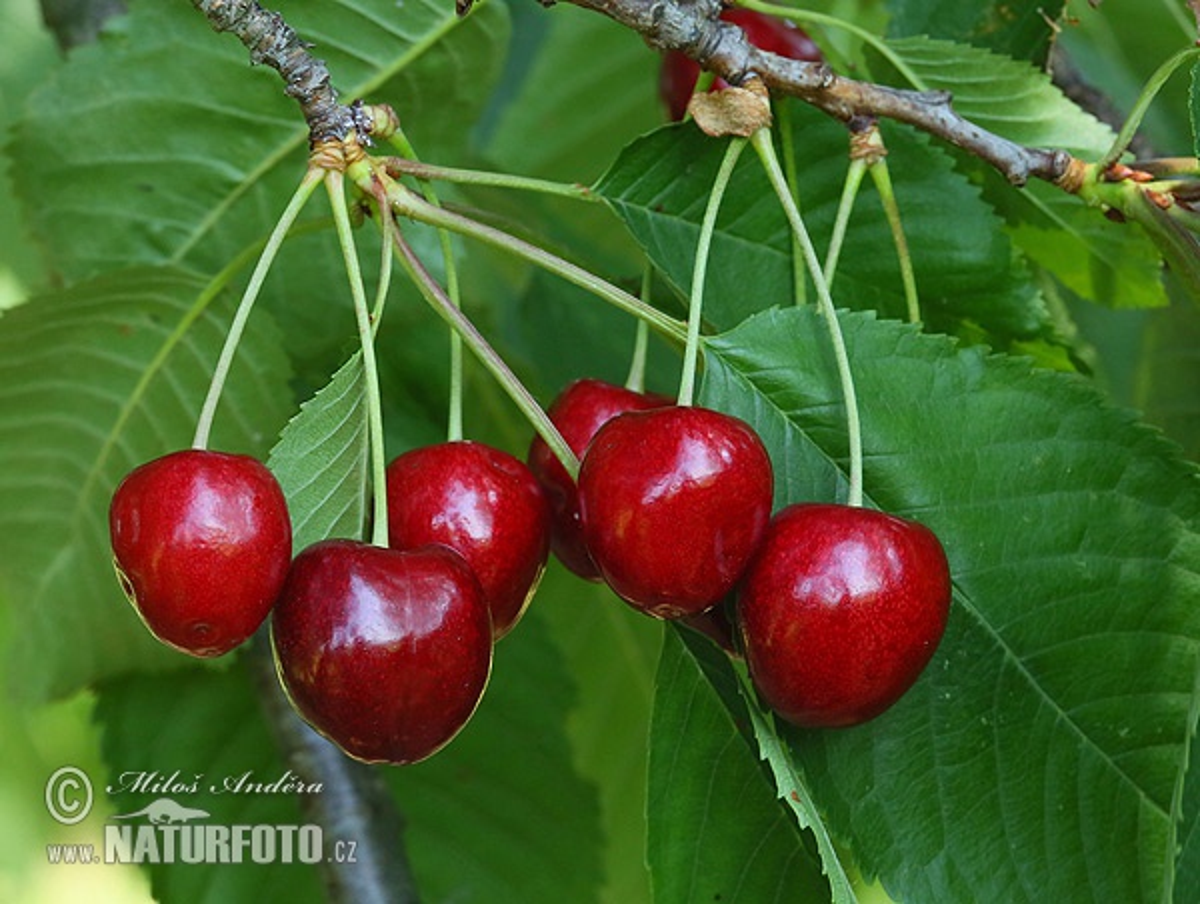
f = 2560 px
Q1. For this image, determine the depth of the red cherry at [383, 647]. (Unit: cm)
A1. 28.4 centimetres

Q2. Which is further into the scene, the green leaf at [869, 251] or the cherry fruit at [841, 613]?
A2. the green leaf

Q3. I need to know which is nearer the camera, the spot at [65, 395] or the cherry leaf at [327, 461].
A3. the cherry leaf at [327, 461]

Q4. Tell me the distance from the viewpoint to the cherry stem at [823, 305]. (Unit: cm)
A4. 31.5 centimetres

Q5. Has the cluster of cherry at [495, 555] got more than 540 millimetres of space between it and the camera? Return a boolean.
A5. false

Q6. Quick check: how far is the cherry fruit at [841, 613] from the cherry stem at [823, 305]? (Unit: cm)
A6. 4.4 centimetres

